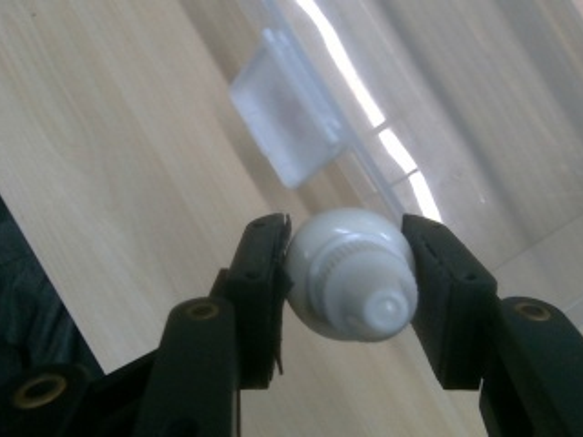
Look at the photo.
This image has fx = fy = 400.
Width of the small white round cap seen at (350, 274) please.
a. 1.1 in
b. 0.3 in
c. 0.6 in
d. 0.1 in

a

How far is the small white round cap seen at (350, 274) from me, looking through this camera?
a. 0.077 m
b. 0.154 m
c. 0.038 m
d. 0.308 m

a

